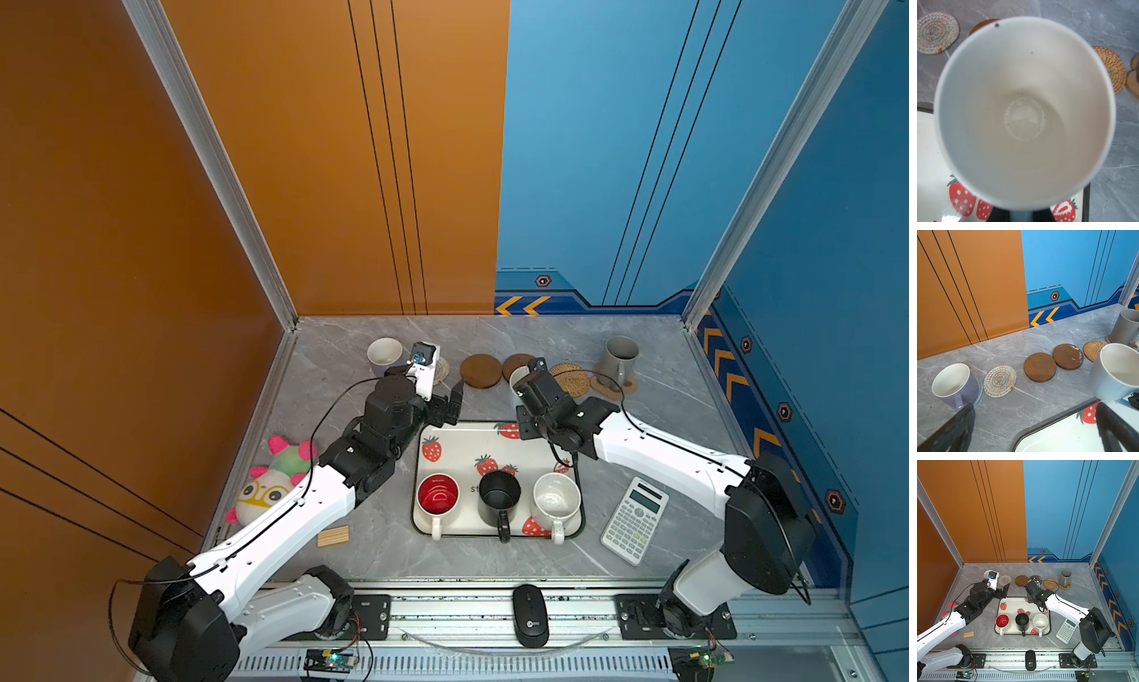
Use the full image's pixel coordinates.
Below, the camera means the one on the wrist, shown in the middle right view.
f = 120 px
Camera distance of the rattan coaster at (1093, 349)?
47.2 cm
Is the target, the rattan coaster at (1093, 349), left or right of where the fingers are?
Right
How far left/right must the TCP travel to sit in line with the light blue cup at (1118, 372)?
Right: 18.3 cm
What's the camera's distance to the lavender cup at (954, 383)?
36.5 cm
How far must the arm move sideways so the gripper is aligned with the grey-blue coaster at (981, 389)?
Left: 16.6 cm
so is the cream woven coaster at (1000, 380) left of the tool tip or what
Yes
